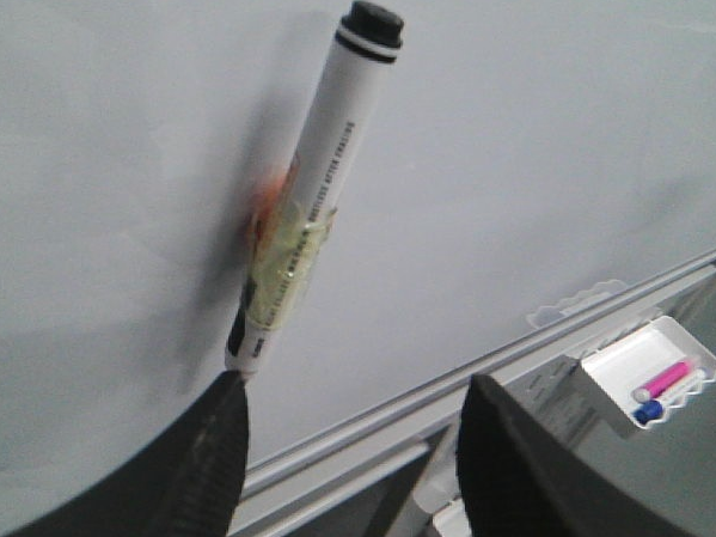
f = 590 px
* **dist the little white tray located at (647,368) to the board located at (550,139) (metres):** 0.498
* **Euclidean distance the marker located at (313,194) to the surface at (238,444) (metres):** 0.071
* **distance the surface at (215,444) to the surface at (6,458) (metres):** 0.133
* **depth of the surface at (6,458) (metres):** 0.184
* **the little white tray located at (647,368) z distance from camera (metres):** 0.651
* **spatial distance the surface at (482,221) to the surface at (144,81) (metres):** 0.166
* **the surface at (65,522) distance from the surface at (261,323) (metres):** 0.111
